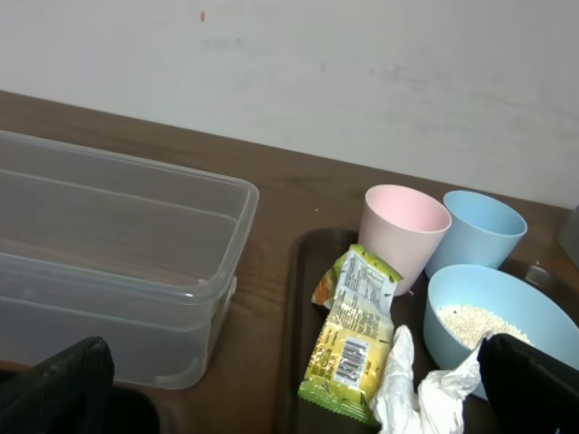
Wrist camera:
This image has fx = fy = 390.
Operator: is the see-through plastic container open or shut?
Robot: open, with no lid on
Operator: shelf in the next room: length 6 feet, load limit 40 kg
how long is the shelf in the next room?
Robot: the shelf in the next room is 6 feet long.
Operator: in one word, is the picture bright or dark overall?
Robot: bright
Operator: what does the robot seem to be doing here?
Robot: it looks like it's clearing or sorting items from a dark tray, maybe into the plastic container.
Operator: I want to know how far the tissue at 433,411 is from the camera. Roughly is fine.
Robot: 234 millimeters.
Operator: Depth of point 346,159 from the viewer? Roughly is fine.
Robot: Roughly 616 millimeters.
